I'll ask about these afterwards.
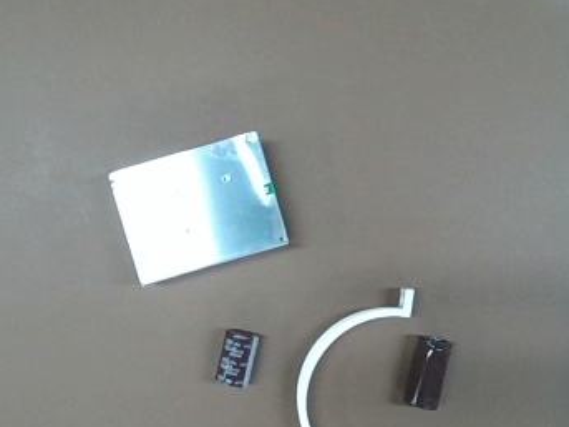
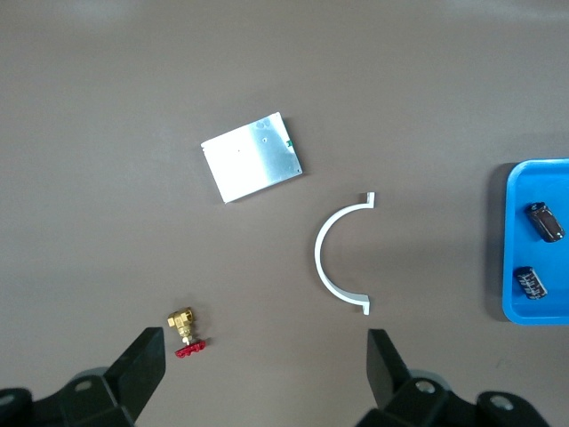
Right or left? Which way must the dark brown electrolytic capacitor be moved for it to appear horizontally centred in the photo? left
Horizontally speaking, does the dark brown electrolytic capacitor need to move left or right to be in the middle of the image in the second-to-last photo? left
